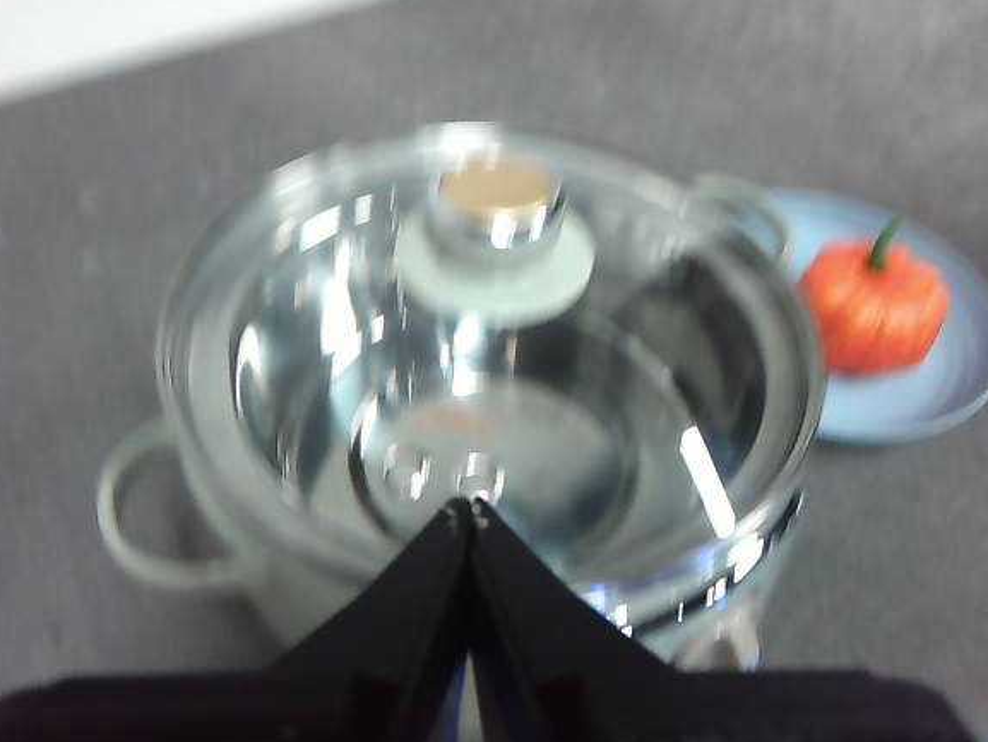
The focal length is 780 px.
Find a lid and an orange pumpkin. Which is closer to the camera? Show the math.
Lid: pixel (485, 312), depth ≈ 25.3 cm
Orange pumpkin: pixel (877, 300), depth ≈ 41.2 cm
Comparison: 25.3 < 41.2
Closer: lid
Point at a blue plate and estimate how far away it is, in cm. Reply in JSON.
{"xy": [911, 403], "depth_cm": 43.1}
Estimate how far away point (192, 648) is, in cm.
36.0
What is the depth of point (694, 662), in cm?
26.1
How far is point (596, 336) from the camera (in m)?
0.400
